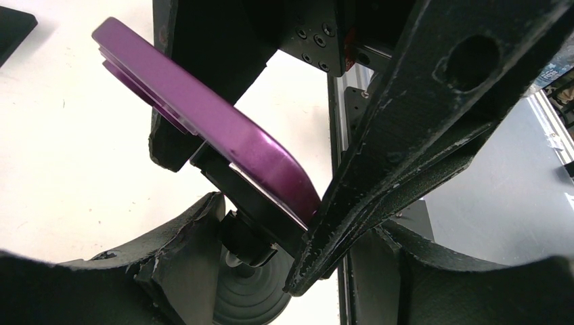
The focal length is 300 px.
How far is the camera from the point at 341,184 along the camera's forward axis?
0.07 m

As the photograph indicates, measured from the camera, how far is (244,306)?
0.29 m

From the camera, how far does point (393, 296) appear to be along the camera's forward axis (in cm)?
8.2

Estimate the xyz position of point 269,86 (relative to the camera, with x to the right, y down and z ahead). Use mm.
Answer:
(-34, -126, 465)

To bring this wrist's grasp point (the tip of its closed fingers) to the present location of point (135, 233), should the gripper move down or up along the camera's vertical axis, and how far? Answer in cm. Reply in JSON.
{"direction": "down", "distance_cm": 5.2}

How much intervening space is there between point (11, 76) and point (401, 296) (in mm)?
473

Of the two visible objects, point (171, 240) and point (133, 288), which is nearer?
point (133, 288)

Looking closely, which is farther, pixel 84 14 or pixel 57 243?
pixel 84 14

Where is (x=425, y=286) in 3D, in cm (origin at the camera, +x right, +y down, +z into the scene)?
(2.9, 2.6, 6.2)

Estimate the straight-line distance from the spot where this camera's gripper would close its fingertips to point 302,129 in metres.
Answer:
0.30

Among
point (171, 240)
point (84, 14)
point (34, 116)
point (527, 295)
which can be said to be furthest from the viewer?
point (84, 14)

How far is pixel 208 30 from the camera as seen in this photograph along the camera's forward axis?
0.350 ft

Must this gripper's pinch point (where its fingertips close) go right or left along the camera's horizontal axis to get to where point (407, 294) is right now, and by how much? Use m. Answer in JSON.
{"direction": "right", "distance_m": 0.030}

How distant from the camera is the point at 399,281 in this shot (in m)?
0.08

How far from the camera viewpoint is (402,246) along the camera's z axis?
82 mm

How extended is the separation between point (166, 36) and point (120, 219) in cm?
26.5

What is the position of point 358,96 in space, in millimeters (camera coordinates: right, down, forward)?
(116, -120, 508)

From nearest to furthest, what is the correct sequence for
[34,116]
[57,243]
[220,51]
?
[220,51] → [57,243] → [34,116]

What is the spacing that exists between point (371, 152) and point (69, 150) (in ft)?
1.21

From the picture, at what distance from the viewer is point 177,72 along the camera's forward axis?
0.228 ft

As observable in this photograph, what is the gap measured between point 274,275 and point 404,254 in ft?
0.86

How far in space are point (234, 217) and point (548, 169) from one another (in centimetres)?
70.5

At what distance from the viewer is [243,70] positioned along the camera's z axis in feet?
0.43

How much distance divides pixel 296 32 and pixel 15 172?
339 millimetres

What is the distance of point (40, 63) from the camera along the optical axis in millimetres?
365

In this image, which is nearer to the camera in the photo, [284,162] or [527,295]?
[527,295]

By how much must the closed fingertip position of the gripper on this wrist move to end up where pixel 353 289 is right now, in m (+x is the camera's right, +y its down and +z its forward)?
(0.074, 0.125, 0.191)
